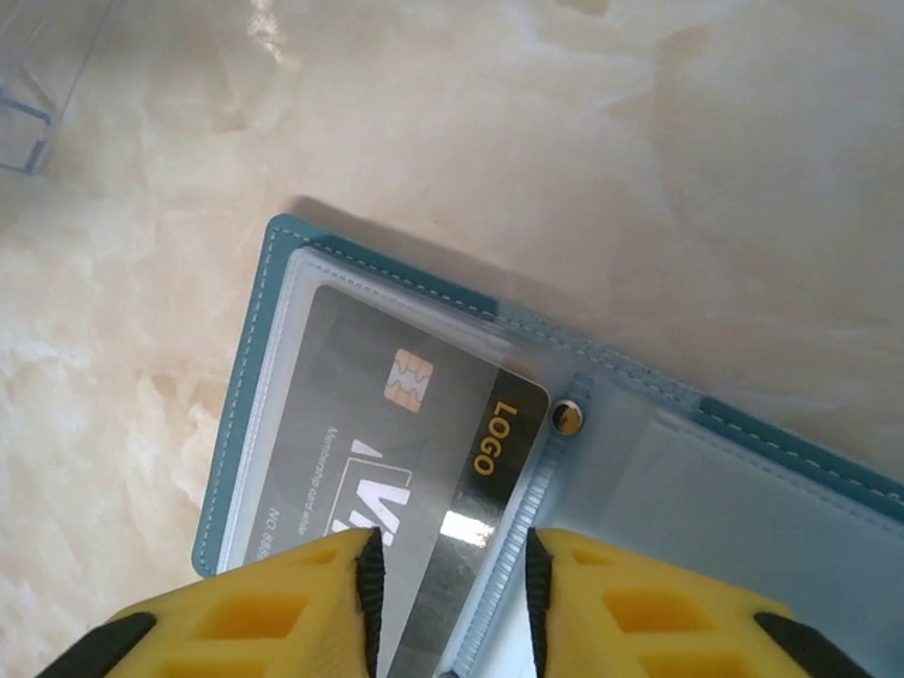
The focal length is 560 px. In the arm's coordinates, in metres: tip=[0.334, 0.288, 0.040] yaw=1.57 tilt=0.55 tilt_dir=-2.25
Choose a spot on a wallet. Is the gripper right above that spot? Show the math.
Wallet: pixel (406, 403)
Going straight down, the gripper lands at: (492, 515)
Offset right in the image ≈ -0.018 m
Offset up in the image ≈ 0.021 m
Image right, in the arm's axes = (cos(yaw), sin(yaw)) = (cos(1.57), sin(1.57)) = (0.001, 1.000)
Image up, in the arm's axes = (-sin(yaw), cos(yaw)) = (-1.000, 0.001)
Move = offset right × image right + offset up × image up = -0.018 × (0.001, 1.000) + 0.021 × (-1.000, 0.001) = (-0.021, -0.018) m
Goal = tip + move = (0.334, 0.288) + (-0.021, -0.018) = (0.313, 0.270) m
Length of the move = √((-0.021)² + (-0.018)²) = 0.028 m
Lined up (within 0.02 m)? 0.028 ≥ 0.02, so no
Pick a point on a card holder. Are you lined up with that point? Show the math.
Card holder: pixel (673, 476)
Going straight down, the gripper lands at: (492, 515)
Offset right in the image ≈ 0.033 m
Offset up in the image ≈ 0.011 m
Image right, in the arm's axes = (cos(yaw), sin(yaw)) = (cos(1.57), sin(1.57)) = (0.001, 1.000)
Image up, in the arm's axes = (-sin(yaw), cos(yaw)) = (-1.000, 0.001)
Move = offset right × image right + offset up × image up = 0.033 × (0.001, 1.000) + 0.011 × (-1.000, 0.001) = (-0.011, 0.033) m
Goal = tip + move = (0.334, 0.288) + (-0.011, 0.033) = (0.323, 0.321) m
Length of the move = √((-0.011)² + 0.033²) = 0.035 m
Lined up (within 0.02 m)? 0.035 ≥ 0.02, so no
